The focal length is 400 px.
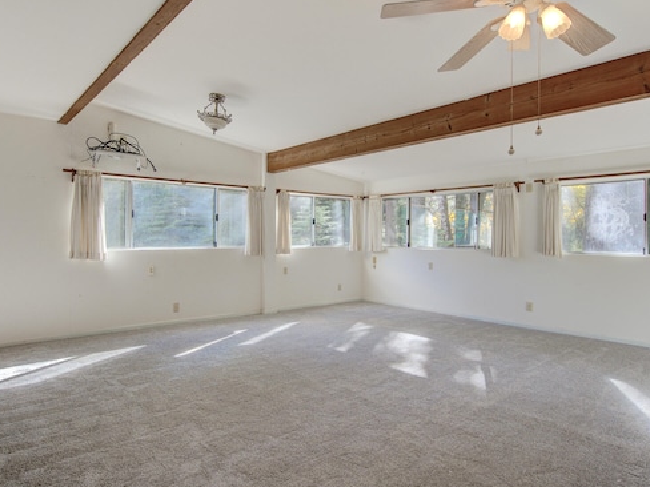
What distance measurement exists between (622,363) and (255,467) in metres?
3.77

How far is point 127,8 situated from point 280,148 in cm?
349

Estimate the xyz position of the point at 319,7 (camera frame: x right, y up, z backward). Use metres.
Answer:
(-0.04, 1.43, -2.38)

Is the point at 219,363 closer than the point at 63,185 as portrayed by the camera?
Yes

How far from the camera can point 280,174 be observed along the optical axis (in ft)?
20.5

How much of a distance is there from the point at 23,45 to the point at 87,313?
9.78 ft

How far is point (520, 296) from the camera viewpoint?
220 inches

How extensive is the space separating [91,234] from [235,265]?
78.9 inches

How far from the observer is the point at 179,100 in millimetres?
4076

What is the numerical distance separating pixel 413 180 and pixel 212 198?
10.9 feet

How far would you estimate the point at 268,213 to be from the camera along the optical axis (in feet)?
19.9

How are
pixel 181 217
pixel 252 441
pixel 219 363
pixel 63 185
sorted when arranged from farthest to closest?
pixel 181 217, pixel 63 185, pixel 219 363, pixel 252 441

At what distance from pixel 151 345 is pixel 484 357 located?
11.4ft

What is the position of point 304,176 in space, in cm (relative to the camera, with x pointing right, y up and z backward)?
(-36, 114, -664)

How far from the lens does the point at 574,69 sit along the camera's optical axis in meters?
3.01

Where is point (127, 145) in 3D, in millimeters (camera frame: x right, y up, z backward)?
(-2436, 1205, -4713)

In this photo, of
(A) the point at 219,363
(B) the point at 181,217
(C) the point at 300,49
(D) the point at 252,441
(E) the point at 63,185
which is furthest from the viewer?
(B) the point at 181,217

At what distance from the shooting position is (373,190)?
7391mm

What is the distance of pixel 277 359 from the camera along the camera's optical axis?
3.85 metres

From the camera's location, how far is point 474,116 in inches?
142

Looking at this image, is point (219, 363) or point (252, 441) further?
point (219, 363)

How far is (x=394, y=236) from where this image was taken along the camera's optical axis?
7166mm

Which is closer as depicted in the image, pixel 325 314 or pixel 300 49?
pixel 300 49
